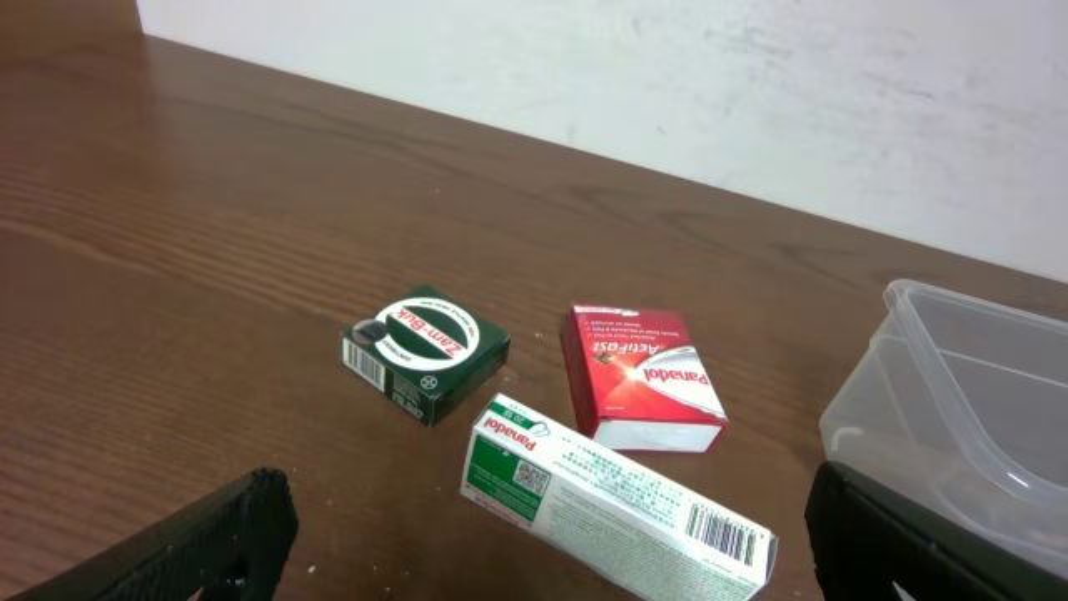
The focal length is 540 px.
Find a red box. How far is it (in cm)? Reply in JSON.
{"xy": [643, 393], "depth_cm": 28.1}
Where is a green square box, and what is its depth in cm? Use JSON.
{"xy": [424, 349], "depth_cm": 28.0}
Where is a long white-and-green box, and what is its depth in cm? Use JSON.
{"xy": [664, 543], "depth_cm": 19.9}
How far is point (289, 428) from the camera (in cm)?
25.8
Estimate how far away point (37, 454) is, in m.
0.226
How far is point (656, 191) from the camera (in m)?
0.549
